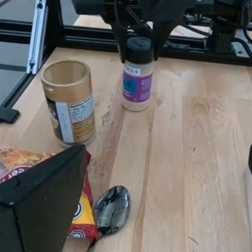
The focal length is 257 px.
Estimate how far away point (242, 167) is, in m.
0.35
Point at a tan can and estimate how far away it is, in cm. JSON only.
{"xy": [68, 101], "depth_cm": 30.0}
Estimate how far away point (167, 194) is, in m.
0.32
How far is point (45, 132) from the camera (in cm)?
38.0
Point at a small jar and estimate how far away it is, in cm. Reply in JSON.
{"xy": [136, 77], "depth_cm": 37.5}
